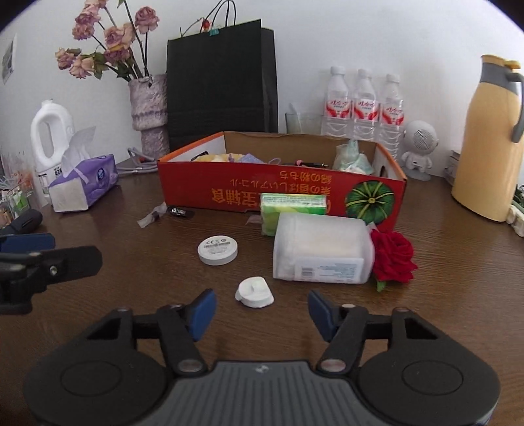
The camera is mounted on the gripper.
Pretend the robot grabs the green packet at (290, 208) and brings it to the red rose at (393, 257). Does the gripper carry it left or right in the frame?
Right
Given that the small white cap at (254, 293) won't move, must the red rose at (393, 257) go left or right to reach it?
Left
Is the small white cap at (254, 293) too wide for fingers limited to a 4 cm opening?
No
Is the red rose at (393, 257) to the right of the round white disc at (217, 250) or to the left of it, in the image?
Right
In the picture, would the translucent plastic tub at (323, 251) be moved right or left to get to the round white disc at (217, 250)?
Left
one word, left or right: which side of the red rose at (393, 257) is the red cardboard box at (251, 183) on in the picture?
Left
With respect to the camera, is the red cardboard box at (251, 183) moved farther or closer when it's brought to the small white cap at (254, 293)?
Closer
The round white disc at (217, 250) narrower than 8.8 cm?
Yes
